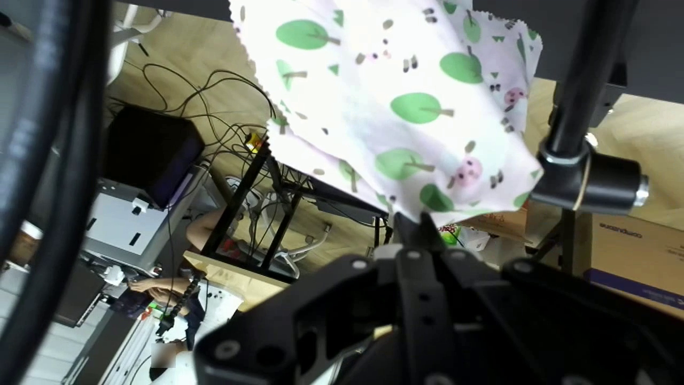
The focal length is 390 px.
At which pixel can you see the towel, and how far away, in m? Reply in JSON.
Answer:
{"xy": [395, 107], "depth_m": 0.159}

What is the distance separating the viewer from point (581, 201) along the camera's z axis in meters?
0.25

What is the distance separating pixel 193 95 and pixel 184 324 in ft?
3.98

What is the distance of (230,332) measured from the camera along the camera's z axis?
0.09 meters

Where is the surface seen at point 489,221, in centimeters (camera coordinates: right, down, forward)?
(61.2, 11.3, 164.9)

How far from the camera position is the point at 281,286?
1.62 meters

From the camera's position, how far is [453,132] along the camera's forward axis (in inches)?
6.25

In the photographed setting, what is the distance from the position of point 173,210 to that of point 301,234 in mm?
1020

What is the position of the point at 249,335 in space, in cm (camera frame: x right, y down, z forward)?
(-2.2, 3.2, 9.0)

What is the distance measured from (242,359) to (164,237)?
266.9 cm

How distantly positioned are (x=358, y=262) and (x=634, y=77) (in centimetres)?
45.8

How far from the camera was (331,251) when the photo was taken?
127.87 inches

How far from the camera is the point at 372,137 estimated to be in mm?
159

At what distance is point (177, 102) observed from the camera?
228.6 cm

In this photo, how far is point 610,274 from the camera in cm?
146.3

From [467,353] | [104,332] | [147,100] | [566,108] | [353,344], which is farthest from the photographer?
[104,332]

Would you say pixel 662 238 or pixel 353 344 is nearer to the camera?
pixel 353 344

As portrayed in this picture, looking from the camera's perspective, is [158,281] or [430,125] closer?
[430,125]
